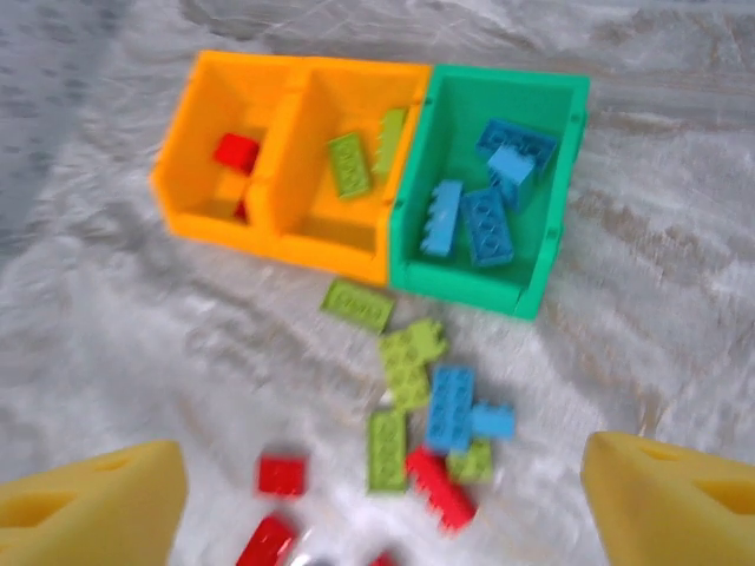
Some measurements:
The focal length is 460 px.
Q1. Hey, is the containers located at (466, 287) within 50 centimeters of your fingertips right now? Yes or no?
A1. yes

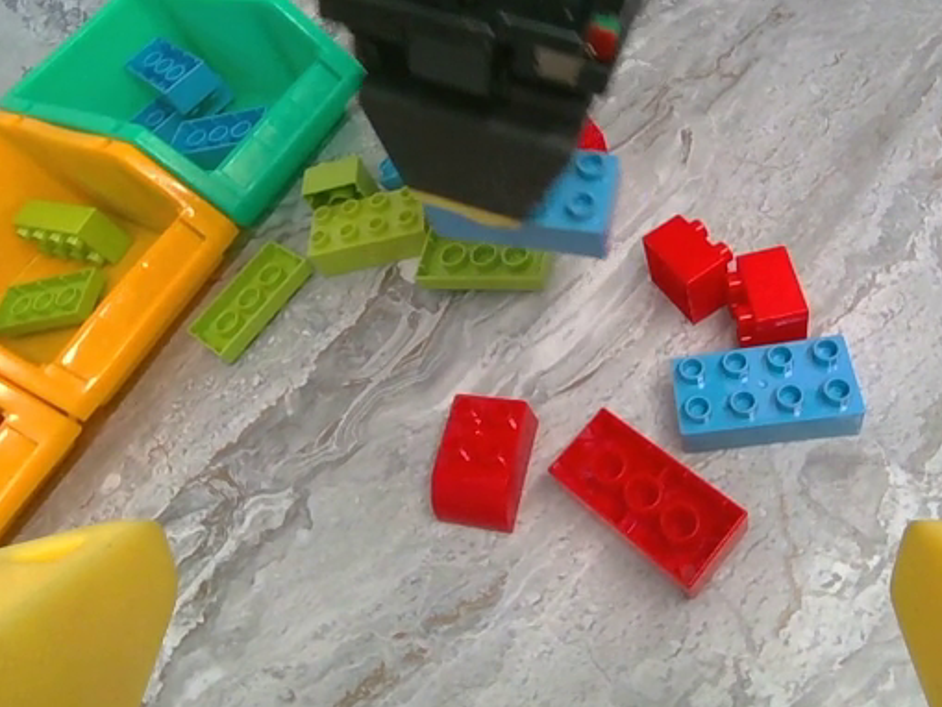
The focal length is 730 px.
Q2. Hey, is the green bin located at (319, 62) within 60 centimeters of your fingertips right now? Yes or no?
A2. yes

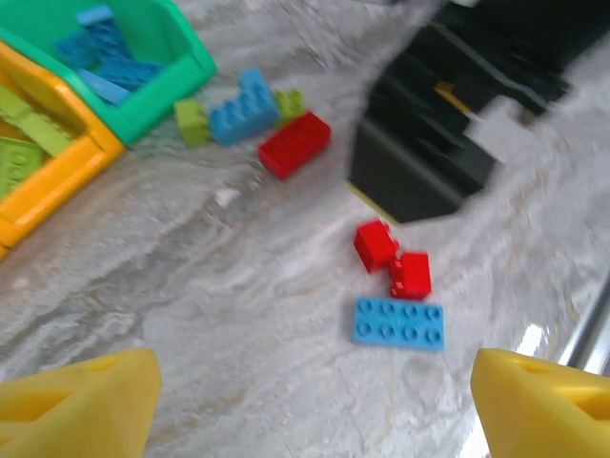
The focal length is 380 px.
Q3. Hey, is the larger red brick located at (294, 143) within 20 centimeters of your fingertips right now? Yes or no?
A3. no

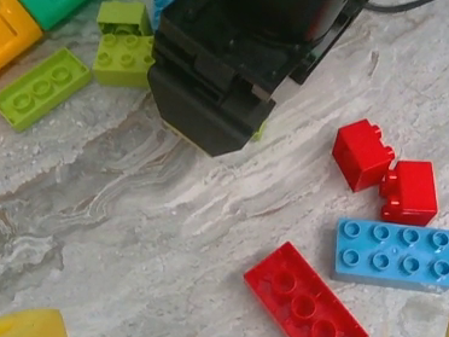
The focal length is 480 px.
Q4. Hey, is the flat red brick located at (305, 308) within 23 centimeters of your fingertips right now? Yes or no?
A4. yes

